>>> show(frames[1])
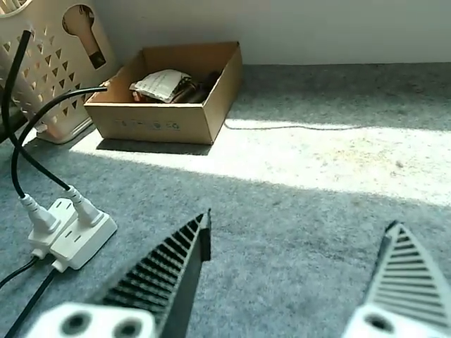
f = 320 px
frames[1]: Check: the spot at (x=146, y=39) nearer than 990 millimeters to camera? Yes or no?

yes

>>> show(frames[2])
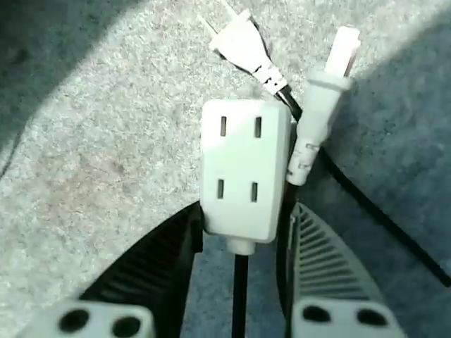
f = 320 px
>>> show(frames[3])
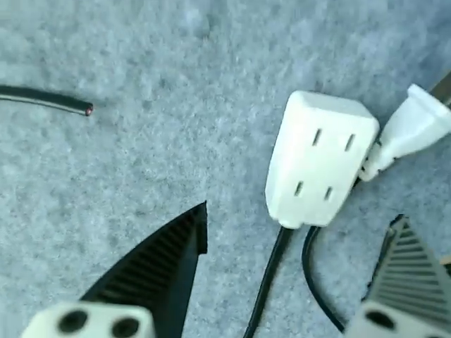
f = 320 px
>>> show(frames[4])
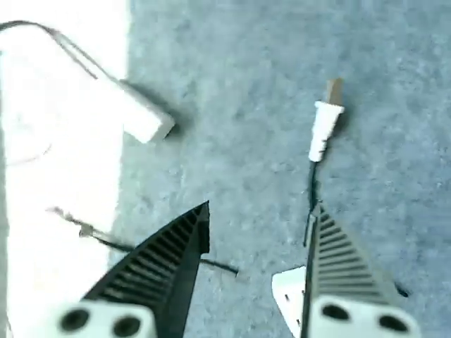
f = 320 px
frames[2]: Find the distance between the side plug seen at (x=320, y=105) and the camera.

~115 millimeters

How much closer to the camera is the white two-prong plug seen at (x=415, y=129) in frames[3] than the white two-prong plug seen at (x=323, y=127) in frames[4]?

88 millimeters

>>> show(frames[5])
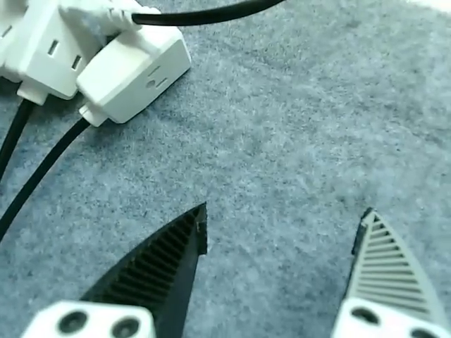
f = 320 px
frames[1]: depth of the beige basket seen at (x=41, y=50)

~346 millimeters

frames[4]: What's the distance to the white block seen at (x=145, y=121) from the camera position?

~204 millimeters

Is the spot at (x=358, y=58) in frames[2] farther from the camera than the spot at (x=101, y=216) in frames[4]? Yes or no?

no

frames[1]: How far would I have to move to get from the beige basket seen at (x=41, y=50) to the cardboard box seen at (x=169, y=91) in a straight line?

~143 millimeters

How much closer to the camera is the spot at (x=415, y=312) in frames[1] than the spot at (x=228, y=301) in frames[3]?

101 millimeters

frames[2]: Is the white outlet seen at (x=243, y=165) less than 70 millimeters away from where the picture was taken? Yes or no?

no

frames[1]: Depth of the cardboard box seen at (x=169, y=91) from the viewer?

~400 millimeters

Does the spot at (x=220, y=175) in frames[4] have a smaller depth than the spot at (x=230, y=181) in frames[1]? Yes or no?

yes

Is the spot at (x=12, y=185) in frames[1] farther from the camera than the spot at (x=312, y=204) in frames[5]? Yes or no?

yes

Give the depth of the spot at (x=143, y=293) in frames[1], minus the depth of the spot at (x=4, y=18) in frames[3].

-24 millimeters

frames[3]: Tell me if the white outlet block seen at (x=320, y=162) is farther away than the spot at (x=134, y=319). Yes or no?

yes

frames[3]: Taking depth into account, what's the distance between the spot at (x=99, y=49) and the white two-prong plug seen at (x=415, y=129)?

~117 millimeters

